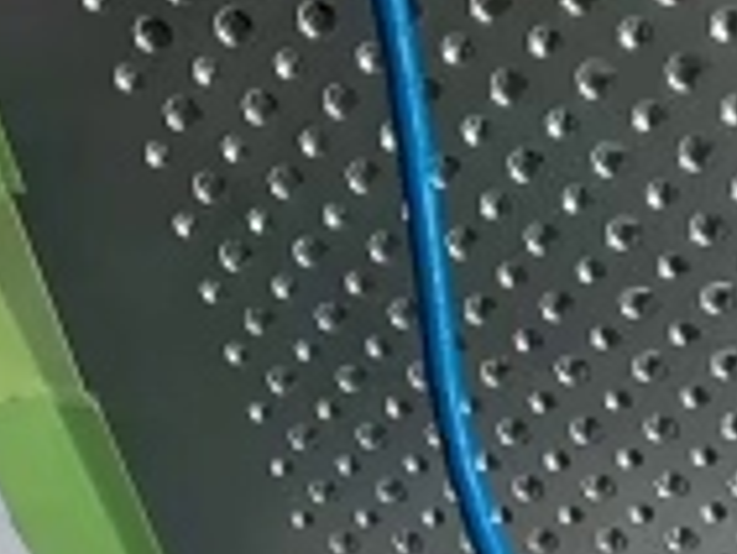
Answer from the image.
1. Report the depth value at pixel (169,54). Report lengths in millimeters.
Around 374mm.
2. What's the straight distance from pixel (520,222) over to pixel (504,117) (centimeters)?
Roughly 2.8cm in a straight line.
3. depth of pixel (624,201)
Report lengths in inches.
The depth is 14.3in.
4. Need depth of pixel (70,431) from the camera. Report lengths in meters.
That's 0.455m.
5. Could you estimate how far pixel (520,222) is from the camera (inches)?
Somewhere near 14.7in.
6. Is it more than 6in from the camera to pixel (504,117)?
Yep
